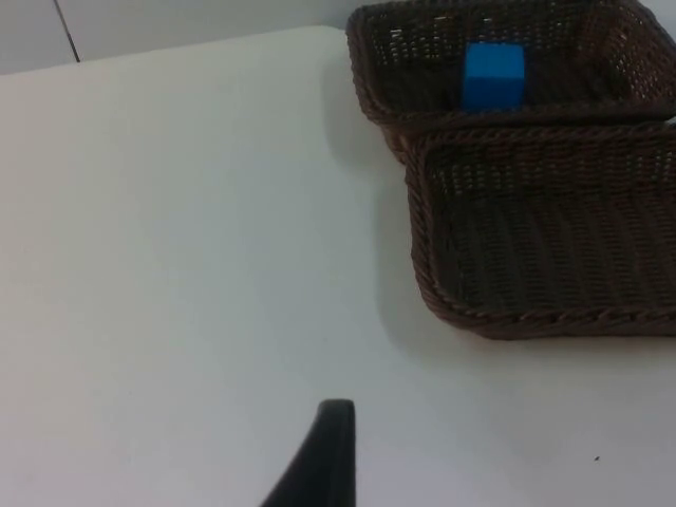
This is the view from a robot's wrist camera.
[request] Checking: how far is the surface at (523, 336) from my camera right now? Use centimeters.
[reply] Somewhere near 42.2cm.
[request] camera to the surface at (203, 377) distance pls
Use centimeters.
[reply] 45.1cm.
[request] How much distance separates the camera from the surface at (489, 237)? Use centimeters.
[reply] The depth is 51.4cm.
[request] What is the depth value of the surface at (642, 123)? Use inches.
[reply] Around 20.7in.
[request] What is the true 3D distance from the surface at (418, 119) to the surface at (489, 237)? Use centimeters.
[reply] I'd say 11.0cm.
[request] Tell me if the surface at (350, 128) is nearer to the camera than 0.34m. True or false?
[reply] False.
